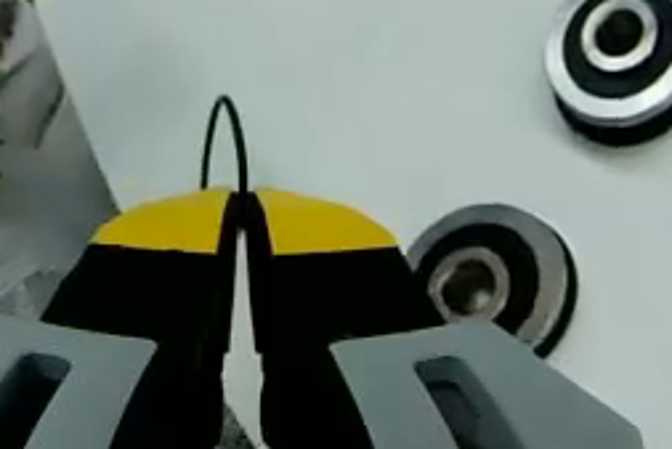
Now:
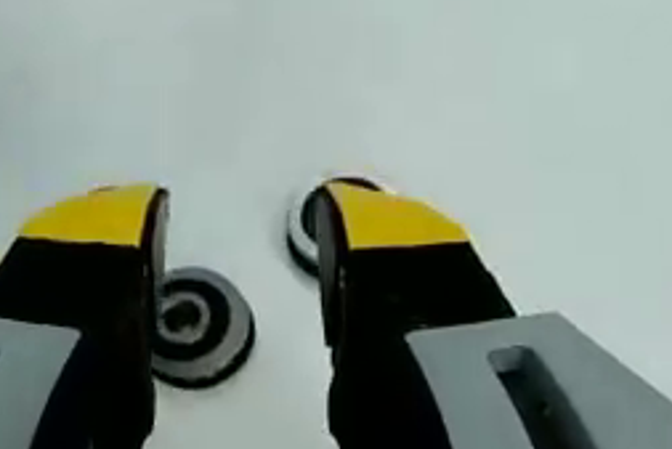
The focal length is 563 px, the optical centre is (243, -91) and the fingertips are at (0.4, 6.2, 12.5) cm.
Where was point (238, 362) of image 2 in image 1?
[564, 317]
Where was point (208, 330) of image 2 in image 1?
[508, 294]
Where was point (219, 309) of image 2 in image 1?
[512, 257]
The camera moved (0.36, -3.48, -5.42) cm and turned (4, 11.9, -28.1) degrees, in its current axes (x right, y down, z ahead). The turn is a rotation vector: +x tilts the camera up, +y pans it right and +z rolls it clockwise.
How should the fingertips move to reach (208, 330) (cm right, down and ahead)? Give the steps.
In image 1: (508, 294)
Lens distortion: too large to triangulate
Depth by eye ≈ 14.0 cm
Right of the camera ≈ -1.1 cm
Down from the camera ≈ 13.2 cm
From the fingertips = (right, down, depth) − fingertips = (-1.1, 13.2, 14.0) − (0.4, 6.2, 12.5) = (-1.5, 7.0, 1.5) cm
If I closed now, would that point be between the fingertips? no
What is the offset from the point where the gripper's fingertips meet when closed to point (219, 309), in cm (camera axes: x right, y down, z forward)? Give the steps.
In image 1: (512, 257)
Lens distortion: too large to triangulate
Depth by eye ≈ 14.7 cm
Right of the camera ≈ -0.8 cm
Down from the camera ≈ 12.8 cm
From the fingertips = (right, down, depth) − fingertips = (-0.8, 12.8, 14.7) − (0.4, 6.2, 12.5) = (-1.2, 6.6, 2.2) cm
If I closed now, would that point be between the fingertips? no
